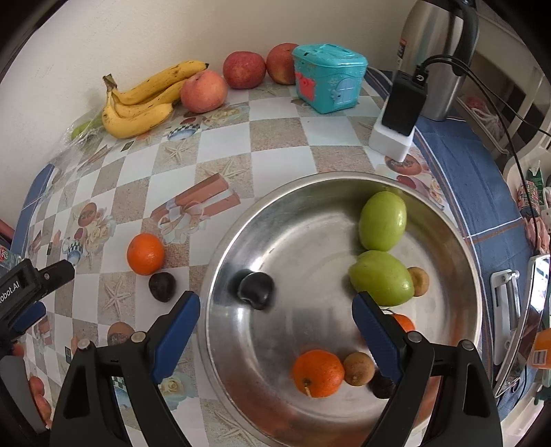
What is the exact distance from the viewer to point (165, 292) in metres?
0.158

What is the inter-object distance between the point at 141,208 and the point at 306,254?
19.2 cm

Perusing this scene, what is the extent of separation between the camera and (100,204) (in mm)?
224

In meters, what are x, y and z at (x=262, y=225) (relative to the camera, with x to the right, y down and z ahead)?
(-0.010, -0.009, 0.164)

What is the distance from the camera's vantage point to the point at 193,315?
0.101 m

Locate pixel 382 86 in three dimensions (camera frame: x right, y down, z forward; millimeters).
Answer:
(198, -275, 276)

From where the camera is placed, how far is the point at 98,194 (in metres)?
0.232

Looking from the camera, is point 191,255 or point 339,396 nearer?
point 339,396

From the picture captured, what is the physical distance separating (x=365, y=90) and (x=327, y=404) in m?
0.423

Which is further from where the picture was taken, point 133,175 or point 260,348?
point 133,175

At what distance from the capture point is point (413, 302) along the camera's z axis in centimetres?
14.8

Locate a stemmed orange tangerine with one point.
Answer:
(318, 373)

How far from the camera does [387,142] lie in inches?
7.69

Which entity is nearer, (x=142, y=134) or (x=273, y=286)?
(x=273, y=286)

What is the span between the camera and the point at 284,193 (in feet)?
0.531

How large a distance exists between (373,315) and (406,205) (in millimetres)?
120

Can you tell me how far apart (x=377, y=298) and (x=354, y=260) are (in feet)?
0.143

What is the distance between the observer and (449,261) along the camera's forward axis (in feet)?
0.461

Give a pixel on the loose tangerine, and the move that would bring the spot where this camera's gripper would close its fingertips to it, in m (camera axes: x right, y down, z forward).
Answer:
(145,253), offset (-0.113, -0.021, 0.031)
